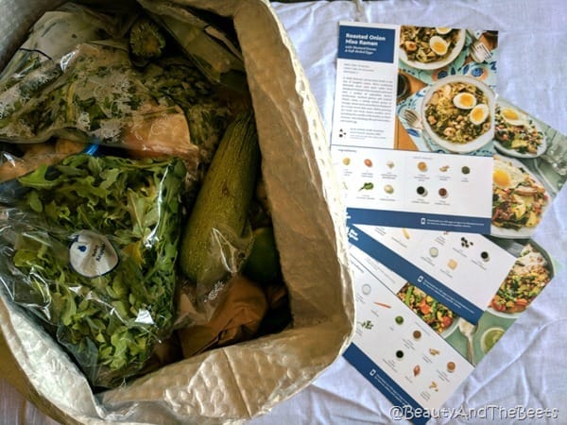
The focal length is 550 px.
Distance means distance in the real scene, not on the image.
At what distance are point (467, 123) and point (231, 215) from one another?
0.38 meters

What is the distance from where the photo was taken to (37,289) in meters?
0.52

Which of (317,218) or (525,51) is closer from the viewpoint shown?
(317,218)

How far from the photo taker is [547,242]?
0.73 m

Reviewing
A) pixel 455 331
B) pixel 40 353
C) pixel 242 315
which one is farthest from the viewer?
pixel 455 331

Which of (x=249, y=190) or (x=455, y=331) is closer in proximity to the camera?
(x=249, y=190)

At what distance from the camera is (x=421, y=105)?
2.49 feet

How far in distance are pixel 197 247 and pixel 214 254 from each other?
20 millimetres

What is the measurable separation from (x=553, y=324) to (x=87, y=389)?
0.56 meters

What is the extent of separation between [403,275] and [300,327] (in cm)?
22

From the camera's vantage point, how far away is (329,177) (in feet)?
1.72

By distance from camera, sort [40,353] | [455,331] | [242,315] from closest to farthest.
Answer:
[40,353] → [242,315] → [455,331]

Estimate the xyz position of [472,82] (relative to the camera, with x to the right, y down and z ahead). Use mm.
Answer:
(261, -179, 761)

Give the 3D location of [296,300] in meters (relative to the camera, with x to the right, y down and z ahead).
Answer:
(0.01, 0.09, 0.56)

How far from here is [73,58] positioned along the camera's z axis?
62cm

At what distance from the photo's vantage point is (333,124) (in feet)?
2.47

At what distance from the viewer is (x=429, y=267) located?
2.39 ft

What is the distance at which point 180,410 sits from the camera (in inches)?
19.8

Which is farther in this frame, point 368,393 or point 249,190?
point 368,393

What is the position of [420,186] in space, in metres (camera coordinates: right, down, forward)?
(0.19, -0.03, 0.74)

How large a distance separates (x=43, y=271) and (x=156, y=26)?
29 cm

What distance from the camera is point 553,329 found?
0.71m

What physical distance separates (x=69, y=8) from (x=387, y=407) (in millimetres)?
610
